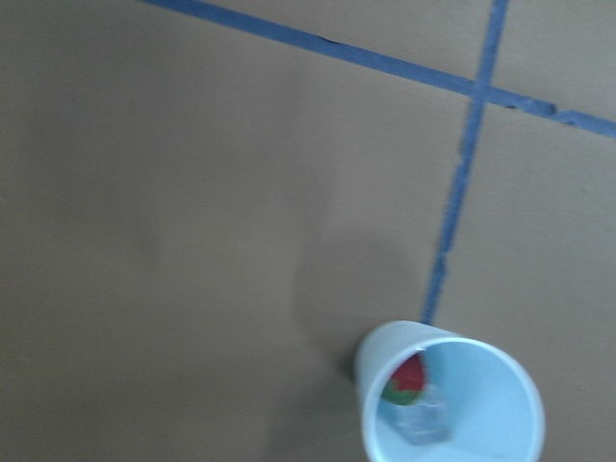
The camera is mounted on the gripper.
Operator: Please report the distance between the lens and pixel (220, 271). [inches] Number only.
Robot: 10.7
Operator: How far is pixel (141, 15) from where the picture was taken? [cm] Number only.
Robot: 26.4
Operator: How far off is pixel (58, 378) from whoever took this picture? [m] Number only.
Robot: 0.267
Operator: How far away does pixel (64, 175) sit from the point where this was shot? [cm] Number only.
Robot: 26.4
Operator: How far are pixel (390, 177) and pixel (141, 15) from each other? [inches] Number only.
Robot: 7.0
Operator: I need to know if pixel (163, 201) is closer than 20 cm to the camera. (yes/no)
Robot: No.
